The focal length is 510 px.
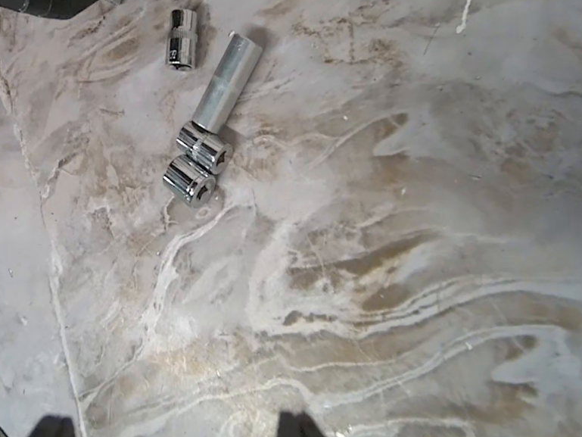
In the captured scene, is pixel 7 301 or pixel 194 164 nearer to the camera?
pixel 194 164

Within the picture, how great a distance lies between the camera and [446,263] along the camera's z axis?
237 mm

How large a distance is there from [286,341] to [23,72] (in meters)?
0.240

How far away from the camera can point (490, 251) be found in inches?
9.16

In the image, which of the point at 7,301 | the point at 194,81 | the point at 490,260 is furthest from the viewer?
the point at 7,301

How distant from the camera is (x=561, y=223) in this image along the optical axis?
226 mm

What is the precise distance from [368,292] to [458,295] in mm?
35

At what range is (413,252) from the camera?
0.241 m

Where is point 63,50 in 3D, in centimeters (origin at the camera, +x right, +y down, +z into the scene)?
(-15.1, -10.3, 30.5)

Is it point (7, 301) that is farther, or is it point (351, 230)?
point (7, 301)

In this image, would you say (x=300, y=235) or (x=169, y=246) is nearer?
(x=300, y=235)

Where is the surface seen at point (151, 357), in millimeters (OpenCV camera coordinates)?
(-77, 70, 278)

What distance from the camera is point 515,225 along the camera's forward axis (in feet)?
0.755

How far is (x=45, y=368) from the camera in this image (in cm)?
30.0

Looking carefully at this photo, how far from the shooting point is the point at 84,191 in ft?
0.971

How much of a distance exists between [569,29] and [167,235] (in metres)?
0.201

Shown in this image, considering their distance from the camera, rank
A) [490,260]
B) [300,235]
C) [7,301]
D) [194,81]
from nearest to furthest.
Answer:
[490,260], [300,235], [194,81], [7,301]

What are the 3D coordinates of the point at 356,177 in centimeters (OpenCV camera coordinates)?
(2.7, -1.9, 24.9)

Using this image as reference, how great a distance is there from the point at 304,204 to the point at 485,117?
3.31 inches

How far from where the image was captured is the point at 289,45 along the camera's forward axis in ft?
0.853

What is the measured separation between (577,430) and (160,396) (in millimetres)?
180

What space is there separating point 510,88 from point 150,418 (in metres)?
0.227

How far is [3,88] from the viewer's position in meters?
0.321
